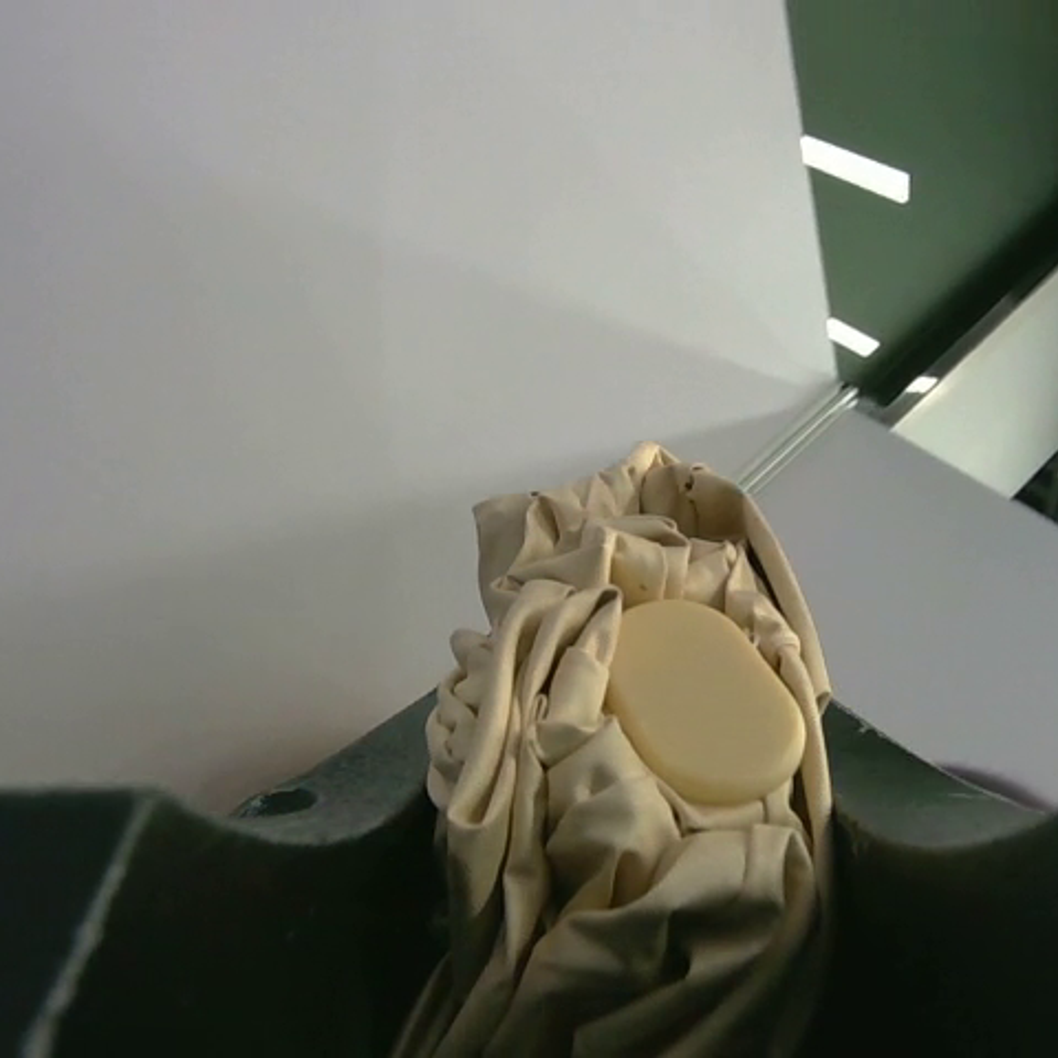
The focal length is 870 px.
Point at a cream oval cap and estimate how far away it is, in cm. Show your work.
Position in the image: (704, 702)
Endpoints: (624, 613), (772, 791)
Apparent size = sqrt((772 - 624)^2 + (791 - 613)^2) = 231 px
Real size ≈ 2.5 cm
Distance = focal length * real size / apparent size = 870 * 2.5 / 231 = 9.4 cm
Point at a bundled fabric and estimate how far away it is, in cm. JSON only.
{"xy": [589, 880], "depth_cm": 7.6}
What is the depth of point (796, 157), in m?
0.871
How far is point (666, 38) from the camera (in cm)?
69.5
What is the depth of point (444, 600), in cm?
88.4
